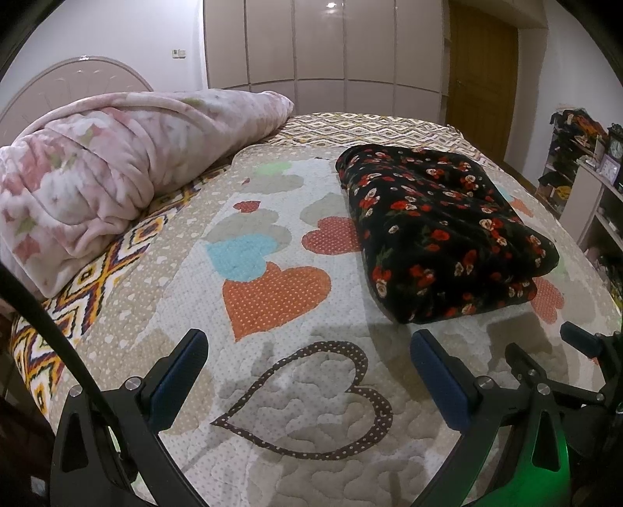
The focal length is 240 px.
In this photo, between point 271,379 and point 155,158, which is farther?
point 155,158

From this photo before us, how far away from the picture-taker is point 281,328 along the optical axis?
0.217 metres

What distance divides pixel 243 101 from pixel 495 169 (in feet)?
2.830

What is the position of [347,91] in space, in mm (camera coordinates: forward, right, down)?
(1684, 326, -1472)

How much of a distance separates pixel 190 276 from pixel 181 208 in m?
0.223

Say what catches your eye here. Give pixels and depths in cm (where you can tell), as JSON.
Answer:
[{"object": "rolled pink blanket", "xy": [109, 172]}, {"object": "wardrobe wall", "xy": [323, 47]}, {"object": "heart-patterned quilt", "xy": [273, 410], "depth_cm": 15.7}]

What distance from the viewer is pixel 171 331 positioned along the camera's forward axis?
21.0cm

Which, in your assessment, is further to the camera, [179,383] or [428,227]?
[428,227]

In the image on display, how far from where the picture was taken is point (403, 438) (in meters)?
0.132

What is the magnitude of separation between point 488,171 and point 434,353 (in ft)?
2.525

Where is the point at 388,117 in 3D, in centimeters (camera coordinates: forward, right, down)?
(108.6, 42.9, -78.2)

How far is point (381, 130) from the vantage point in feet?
2.917

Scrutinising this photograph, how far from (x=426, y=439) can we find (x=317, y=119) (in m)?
1.233

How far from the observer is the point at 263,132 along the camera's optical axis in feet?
2.451

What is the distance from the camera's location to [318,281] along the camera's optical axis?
26.0cm

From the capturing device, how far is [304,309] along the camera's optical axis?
0.233 metres

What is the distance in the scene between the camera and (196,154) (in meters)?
0.471

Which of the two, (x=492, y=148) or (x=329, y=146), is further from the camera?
(x=492, y=148)
